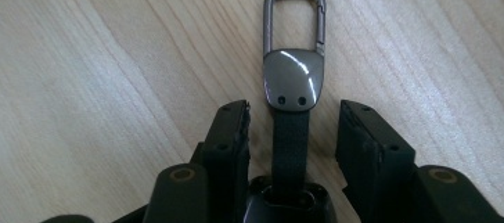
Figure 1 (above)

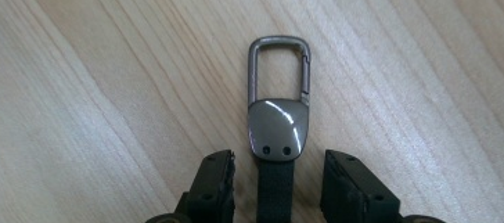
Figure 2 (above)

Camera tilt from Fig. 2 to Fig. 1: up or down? down
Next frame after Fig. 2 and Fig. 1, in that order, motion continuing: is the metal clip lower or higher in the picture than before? higher
